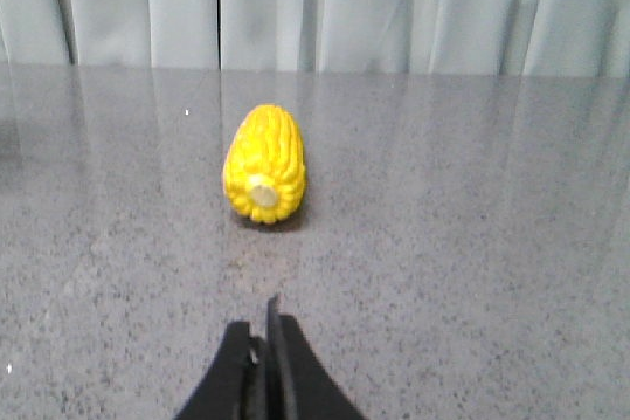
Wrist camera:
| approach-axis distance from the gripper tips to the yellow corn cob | 22.5 cm |
